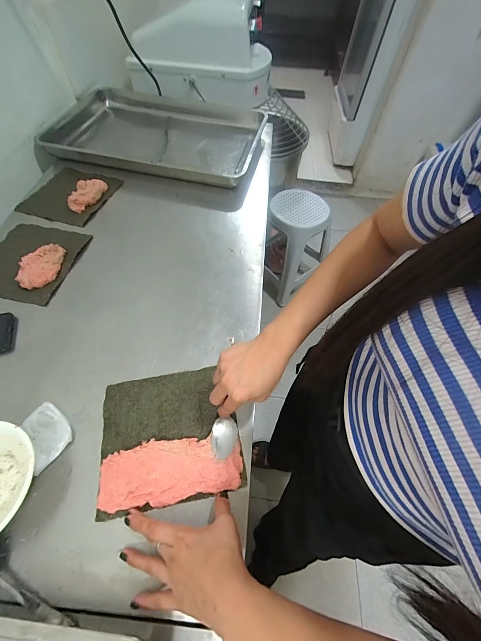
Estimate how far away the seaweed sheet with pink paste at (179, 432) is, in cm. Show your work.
Endpoints: (99, 478), (241, 446)
True size ~ 21.4 cm
Size in pixels = sqrt((241 - 99)**2 + (478 - 446)**2) = 146 px
Focal length ~ 270 px
Distance = focal length * true size / size in pixels = 270 * 21.4 / 146 = 39.6 cm
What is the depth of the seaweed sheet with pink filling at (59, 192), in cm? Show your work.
Endpoints: (15, 210), (122, 181)
True size ~ 27.8 cm
Size in pixels = sqrt((122 - 15)**2 + (210 - 181)**2) = 111 px
Distance = focal length * true size / size in pixels = 270 * 27.8 / 111 = 67.6 cm
